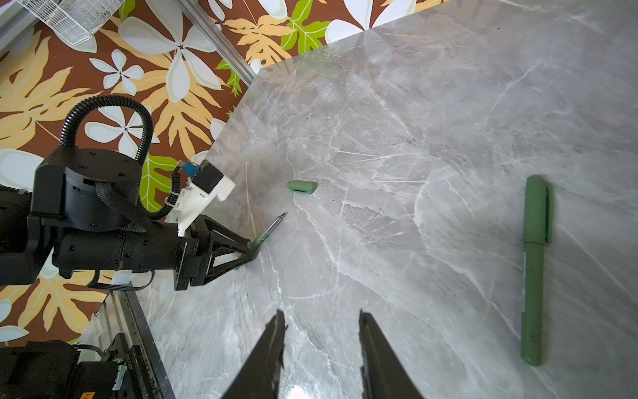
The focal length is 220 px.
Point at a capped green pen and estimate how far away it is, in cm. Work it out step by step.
Position in the image: (533, 269)
Edge pixels: (530, 365), (540, 176)
Span in the image = sqrt((540 - 530)**2 + (365 - 176)**2) = 189 px
Real span ~ 13.8 cm
Distance = focal length * real span / span in the image = 220 * 13.8 / 189 = 16.1 cm
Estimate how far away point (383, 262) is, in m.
0.24
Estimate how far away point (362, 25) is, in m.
0.49
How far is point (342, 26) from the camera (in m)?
0.51
